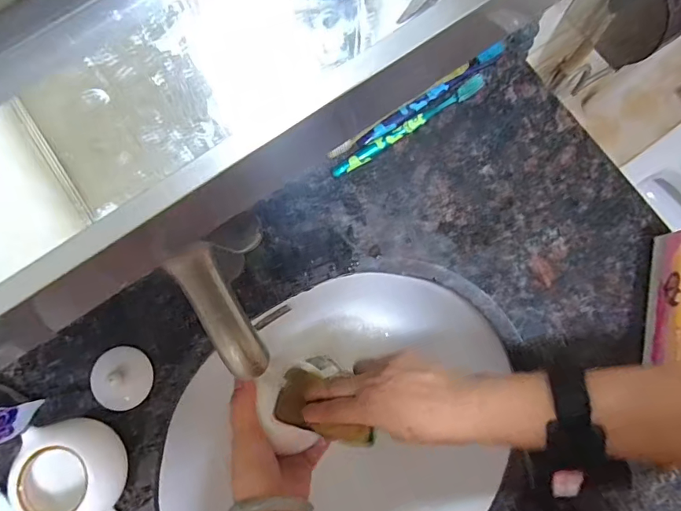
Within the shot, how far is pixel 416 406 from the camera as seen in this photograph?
1.154 ft

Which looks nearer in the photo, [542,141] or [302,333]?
[542,141]

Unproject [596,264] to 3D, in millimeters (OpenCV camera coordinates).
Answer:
(256, 9, 452)

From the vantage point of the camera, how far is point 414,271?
1.489 ft

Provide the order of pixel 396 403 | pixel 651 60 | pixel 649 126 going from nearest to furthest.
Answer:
pixel 396 403, pixel 651 60, pixel 649 126

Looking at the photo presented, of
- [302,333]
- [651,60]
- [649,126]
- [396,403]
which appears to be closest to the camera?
[396,403]

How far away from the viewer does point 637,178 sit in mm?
1530

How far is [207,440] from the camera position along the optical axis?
0.484m

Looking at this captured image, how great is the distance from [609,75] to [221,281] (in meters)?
1.471

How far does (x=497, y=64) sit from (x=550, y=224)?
0.182m

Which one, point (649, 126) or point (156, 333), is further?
point (649, 126)

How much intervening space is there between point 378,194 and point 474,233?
10.5 cm

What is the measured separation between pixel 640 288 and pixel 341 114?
350 millimetres

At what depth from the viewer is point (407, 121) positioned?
0.469 metres

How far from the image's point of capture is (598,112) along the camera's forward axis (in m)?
1.448

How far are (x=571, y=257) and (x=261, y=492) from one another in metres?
0.362

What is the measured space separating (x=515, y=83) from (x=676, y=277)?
249 millimetres

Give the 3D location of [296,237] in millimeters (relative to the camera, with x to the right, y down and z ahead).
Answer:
(-44, -18, 458)

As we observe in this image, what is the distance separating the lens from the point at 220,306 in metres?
0.318

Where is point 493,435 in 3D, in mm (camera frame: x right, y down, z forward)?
(112, 132, 331)

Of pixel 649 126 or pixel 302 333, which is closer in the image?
pixel 302 333

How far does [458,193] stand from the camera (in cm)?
46.5

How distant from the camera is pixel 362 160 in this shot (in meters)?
0.465
